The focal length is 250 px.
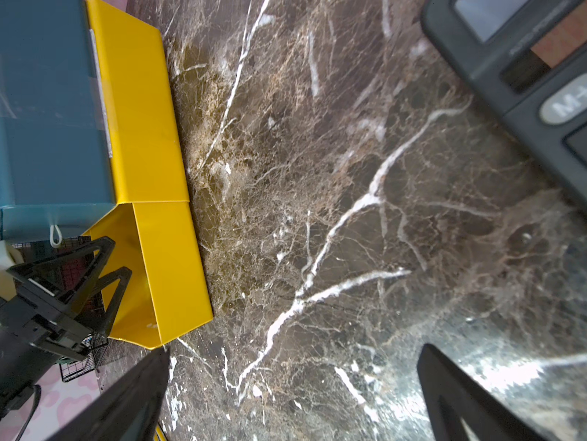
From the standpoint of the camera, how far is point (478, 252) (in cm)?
12.7

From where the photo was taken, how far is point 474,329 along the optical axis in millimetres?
131

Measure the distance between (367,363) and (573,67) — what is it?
0.169m

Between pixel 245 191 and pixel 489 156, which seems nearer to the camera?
pixel 489 156

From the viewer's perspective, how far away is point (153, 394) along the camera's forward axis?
85 millimetres

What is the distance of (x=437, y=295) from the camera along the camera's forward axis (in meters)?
0.140

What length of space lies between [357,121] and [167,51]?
11.15 inches

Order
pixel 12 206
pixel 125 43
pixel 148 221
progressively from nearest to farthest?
pixel 12 206 < pixel 148 221 < pixel 125 43

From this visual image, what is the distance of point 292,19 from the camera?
18.6 centimetres

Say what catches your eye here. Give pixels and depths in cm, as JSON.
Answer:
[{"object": "calculator", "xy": [549, 96], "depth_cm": 9.2}]

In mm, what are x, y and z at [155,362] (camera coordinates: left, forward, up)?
(49, 86, -47)

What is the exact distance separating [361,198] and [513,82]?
8.6cm

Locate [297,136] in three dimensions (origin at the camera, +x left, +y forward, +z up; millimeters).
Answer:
(-3, 192, 61)

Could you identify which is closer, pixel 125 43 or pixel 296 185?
pixel 296 185

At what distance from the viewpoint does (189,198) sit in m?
0.298

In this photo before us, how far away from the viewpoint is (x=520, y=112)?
9.7 cm

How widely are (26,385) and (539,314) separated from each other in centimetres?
39.1

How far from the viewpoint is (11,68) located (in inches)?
7.84
